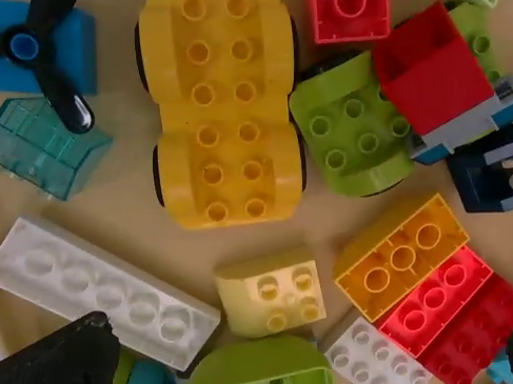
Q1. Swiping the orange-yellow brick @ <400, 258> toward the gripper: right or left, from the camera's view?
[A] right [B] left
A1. B

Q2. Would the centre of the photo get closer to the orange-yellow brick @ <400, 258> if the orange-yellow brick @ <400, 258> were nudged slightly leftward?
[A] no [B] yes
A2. B

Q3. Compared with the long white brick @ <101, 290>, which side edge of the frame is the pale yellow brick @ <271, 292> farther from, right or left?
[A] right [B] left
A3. B

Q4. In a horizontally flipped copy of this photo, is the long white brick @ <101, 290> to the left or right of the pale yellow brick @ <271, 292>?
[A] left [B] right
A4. B

